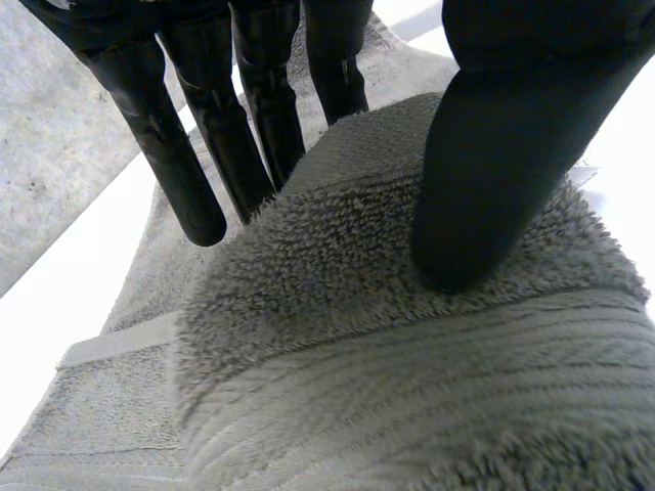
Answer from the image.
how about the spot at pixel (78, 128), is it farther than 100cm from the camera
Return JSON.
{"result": false}

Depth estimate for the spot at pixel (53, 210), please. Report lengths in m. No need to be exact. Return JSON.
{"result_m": 0.63}

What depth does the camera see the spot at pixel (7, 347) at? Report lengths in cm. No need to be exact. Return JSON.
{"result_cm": 41}

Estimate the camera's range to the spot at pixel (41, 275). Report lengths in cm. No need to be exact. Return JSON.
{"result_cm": 53}

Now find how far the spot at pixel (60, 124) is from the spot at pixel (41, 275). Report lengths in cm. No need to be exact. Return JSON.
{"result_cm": 27}

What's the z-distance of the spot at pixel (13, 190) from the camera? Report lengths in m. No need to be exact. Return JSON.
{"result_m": 0.59}

